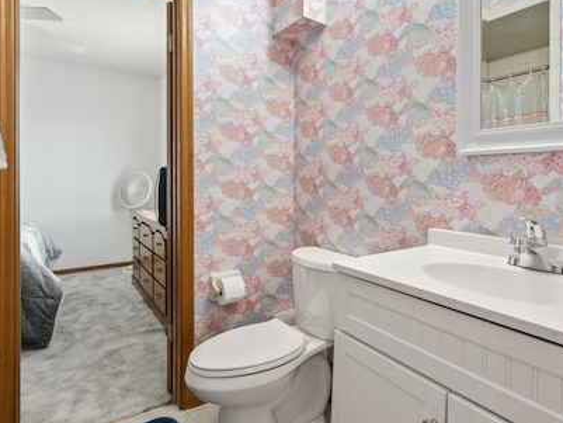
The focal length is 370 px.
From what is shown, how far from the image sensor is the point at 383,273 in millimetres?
968

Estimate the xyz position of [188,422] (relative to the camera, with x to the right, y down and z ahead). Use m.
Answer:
(-0.41, 0.95, 1.77)

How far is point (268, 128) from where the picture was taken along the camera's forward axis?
1.99m

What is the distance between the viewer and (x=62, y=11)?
115 inches

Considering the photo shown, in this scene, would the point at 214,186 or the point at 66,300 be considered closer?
the point at 214,186

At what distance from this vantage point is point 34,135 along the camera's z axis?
4.13 meters

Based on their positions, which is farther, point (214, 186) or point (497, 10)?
point (214, 186)

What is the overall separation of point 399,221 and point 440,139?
36 centimetres

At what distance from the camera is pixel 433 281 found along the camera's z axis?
90cm

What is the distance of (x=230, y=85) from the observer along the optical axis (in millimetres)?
1866

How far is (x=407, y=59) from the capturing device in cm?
139

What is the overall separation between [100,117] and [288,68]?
3220 millimetres

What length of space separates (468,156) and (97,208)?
171 inches

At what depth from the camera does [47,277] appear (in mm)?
2502

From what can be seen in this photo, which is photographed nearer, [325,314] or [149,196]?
[325,314]

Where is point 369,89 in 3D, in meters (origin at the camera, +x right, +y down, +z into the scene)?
(0.39, -0.53, 1.56)

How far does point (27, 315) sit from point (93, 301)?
0.99m

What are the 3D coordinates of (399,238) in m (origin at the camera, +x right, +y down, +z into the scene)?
(0.49, 0.11, 1.48)

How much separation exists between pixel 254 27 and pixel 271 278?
1338mm

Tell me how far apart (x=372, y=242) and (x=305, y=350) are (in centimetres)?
53

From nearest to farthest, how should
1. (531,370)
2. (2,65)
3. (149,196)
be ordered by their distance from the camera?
(531,370) → (2,65) → (149,196)

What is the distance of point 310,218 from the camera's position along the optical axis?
6.47ft

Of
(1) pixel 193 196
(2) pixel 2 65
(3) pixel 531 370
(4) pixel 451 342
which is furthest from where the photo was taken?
(1) pixel 193 196
